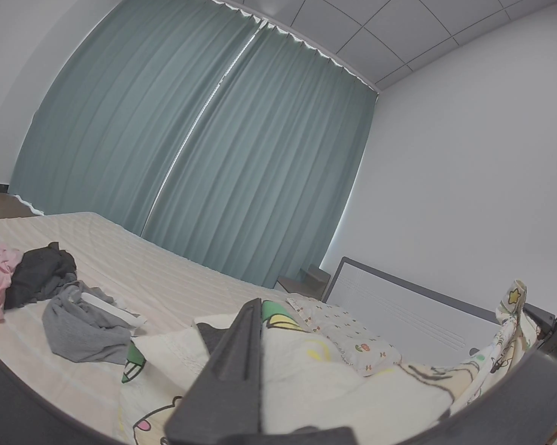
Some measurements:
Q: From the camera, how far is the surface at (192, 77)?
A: Estimated at 1.350 metres.
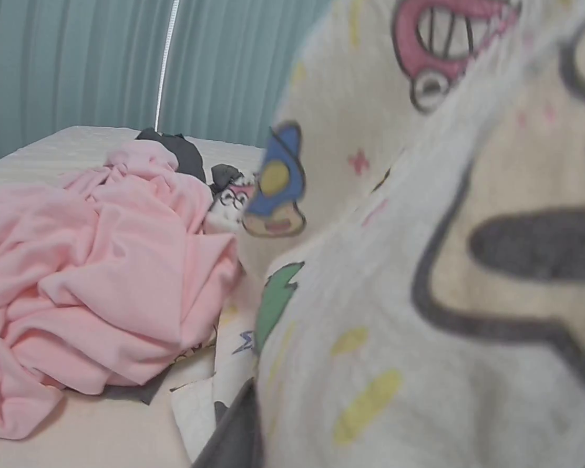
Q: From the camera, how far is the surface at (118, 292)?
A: Estimated at 0.125 metres.
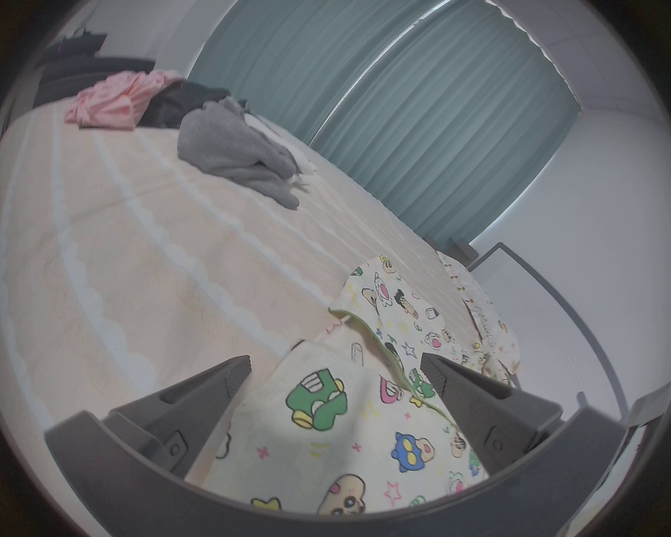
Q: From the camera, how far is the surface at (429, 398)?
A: Estimated at 0.177 metres.
